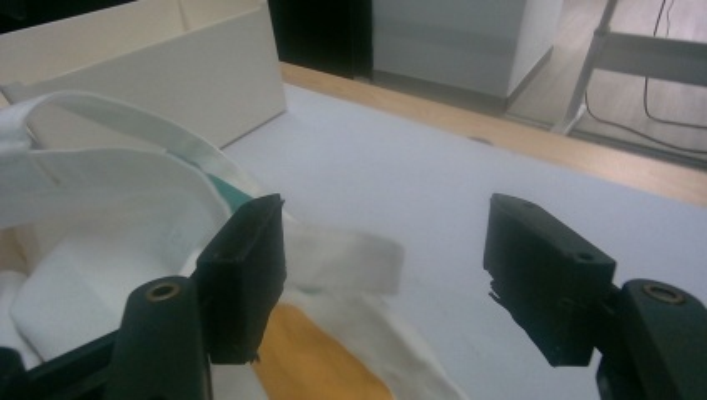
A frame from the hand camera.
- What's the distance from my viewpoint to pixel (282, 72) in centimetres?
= 68.6
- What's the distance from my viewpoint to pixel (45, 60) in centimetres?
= 46.9
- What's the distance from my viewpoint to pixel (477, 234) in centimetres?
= 32.5
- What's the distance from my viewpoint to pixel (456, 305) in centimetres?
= 27.3
